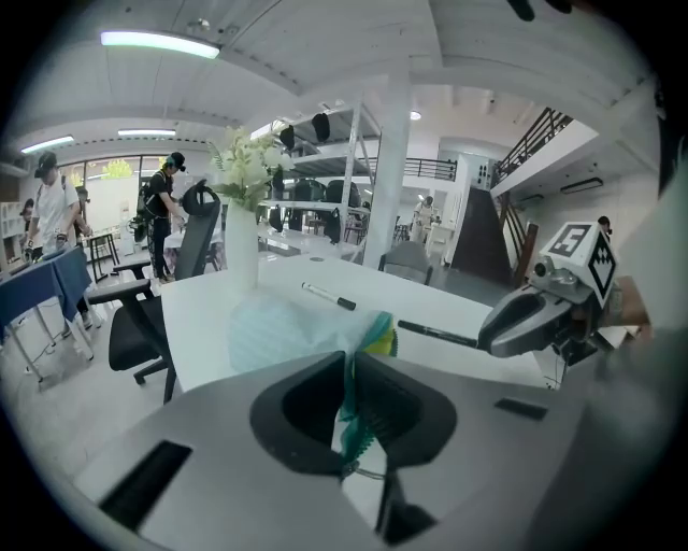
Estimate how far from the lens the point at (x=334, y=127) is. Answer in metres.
1.305 metres
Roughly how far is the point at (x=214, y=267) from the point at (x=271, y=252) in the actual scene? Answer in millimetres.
1186 millimetres
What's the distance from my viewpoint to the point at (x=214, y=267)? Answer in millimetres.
1644 millimetres
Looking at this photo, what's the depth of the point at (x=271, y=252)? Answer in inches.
108.8 inches
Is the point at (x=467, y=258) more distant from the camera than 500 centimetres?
no
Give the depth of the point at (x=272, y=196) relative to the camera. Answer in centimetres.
174.3 centimetres
